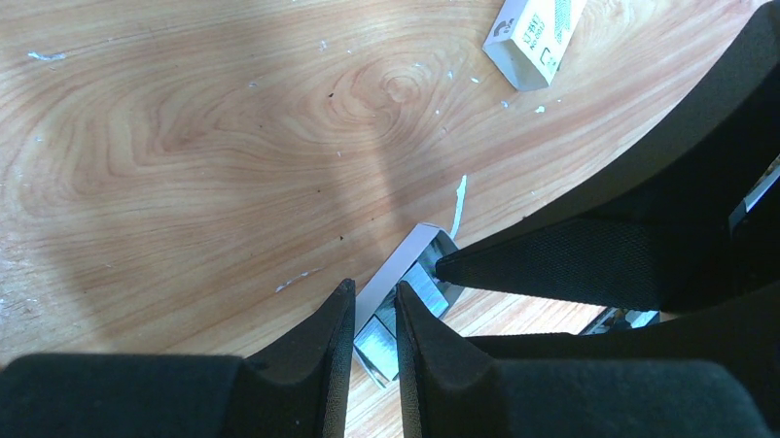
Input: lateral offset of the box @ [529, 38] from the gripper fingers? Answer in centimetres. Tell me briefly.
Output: It's 6.1 centimetres to the right.
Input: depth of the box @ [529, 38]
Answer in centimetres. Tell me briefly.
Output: Estimated at 16.6 centimetres.
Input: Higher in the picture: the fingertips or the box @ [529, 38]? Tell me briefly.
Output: In the picture, the box @ [529, 38] appears higher than the fingertips.
